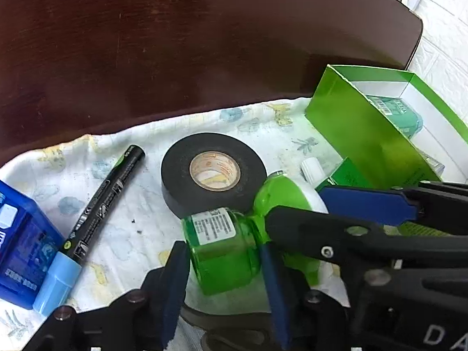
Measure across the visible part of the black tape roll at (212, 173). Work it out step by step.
Real size: about 7.5 cm
Opposite edges: (161, 178), (264, 168)
Apparent size = sqrt((264 - 161)^2 + (178 - 168)^2) = 103 px
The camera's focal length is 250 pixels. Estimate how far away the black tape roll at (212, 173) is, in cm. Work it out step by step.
Distance = focal length * real size / apparent size = 250 * 7.5 / 103 = 18.2 cm
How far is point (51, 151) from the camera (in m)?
0.147
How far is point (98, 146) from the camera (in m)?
0.164
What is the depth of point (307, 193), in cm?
11.7
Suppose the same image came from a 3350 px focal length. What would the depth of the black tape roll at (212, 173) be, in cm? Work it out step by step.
Distance = focal length * real size / apparent size = 3350 * 7.5 / 103 = 243.9 cm
